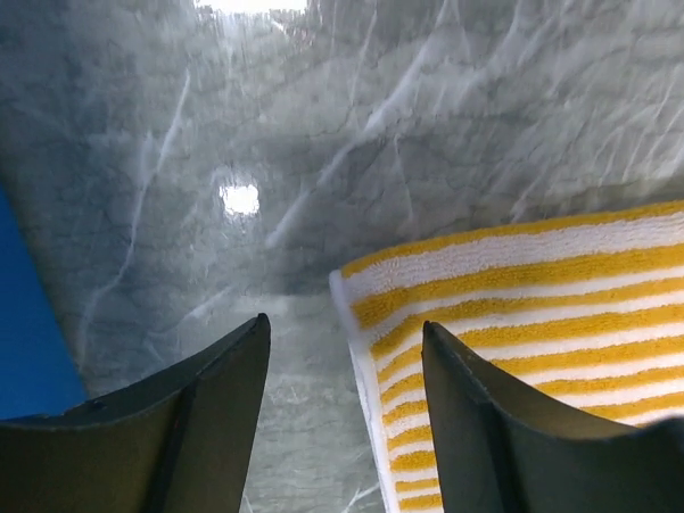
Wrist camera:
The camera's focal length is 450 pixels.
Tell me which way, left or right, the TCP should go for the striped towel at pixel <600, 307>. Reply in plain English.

Should be right.

